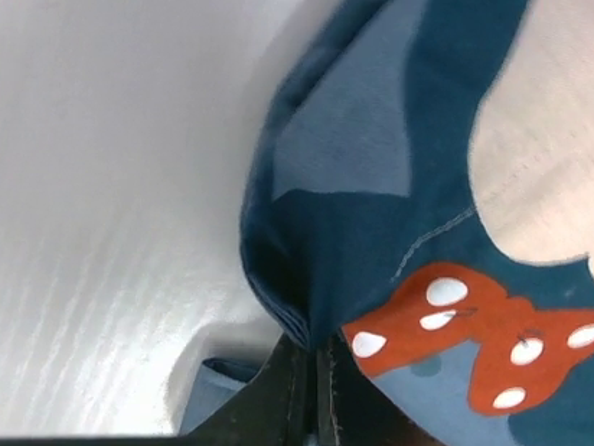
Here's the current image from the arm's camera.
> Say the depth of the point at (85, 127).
Somewhere near 103 millimeters.
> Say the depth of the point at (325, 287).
Somewhere near 126 millimeters.
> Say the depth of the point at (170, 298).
Somewhere near 127 millimeters.
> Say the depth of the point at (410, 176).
Somewhere near 122 millimeters.
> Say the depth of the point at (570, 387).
Somewhere near 166 millimeters.
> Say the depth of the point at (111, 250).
Somewhere near 118 millimeters.
